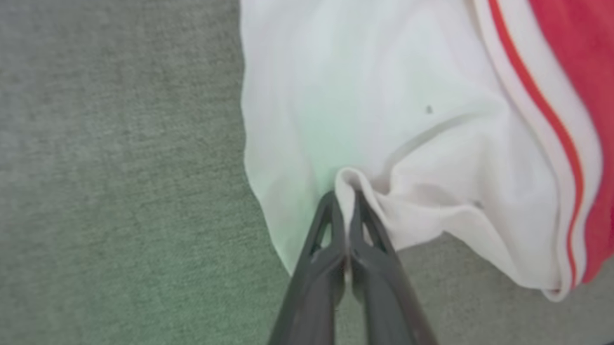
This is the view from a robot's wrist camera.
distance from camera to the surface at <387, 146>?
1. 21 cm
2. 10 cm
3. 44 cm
2.
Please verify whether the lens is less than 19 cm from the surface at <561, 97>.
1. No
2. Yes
2.
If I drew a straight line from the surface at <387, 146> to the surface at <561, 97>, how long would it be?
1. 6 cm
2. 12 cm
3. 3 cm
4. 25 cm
1.
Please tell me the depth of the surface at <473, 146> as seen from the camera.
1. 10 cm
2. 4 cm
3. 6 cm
1.
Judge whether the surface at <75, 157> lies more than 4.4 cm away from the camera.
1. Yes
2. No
1.
